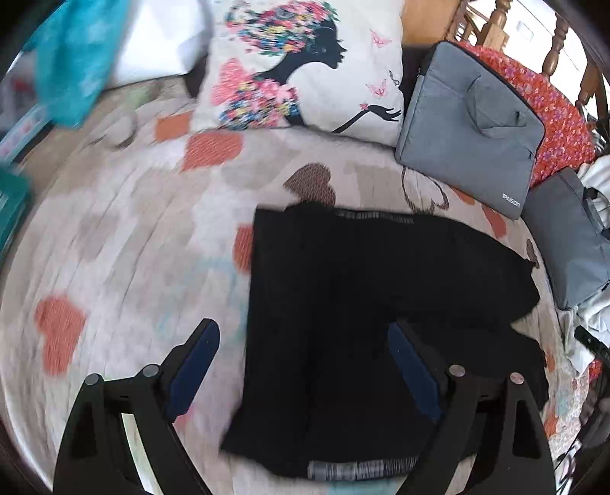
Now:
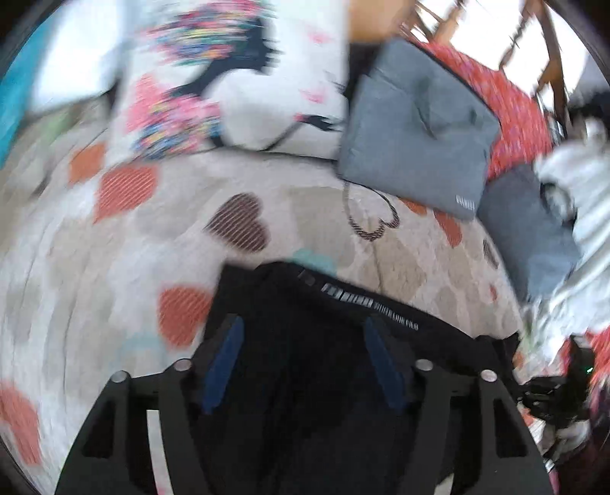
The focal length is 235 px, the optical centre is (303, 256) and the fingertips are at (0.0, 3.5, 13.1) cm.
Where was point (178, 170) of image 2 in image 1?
[259, 140]
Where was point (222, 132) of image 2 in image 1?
[298, 113]
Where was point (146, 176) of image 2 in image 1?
[230, 141]
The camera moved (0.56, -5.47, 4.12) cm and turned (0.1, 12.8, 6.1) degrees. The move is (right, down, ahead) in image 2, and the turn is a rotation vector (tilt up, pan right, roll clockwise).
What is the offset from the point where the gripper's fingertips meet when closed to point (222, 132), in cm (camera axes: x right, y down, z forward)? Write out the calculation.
In image 1: (298, 113)
Lens distortion: too large to triangulate
Estimated depth ≈ 27.1 cm
Right of the camera ≈ -11.0 cm
Down from the camera ≈ -16.6 cm
From the fingertips = (right, down, depth) - fingertips = (-11.0, -16.6, 27.1) - (0.0, 3.5, 13.1) = (-11.0, -20.1, 14.0) cm
Is that point where the fingertips would close? no
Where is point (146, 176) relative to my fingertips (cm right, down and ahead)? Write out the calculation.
In image 1: (230, 141)
Lens distortion: noticeable, but triangulation still works here
Without the rotation = (230, 141) rotated by (-0.1, -12.8, -6.1) degrees = (153, 141)
Shift in y = 141 - 176 = -35 px
Pixels from centre = 141 - 256 = -115 px
Depth = (focal length · move down - pixels from centre · move ahead) / shift = (235 · (-5.47) - (-115) · 4.12) / (-35) = (-1285.45 - (-473.8)) / (-35) = -811.65 / (-35) = 23.2 cm
Right of the camera ≈ -19.6 cm
Down from the camera ≈ -10.0 cm
From the fingertips = (right, down, depth) - fingertips = (-19.6, -10.0, 23.2) - (0.0, 3.5, 13.1) = (-19.6, -13.5, 10.1) cm
Is that point where the fingertips would close? no
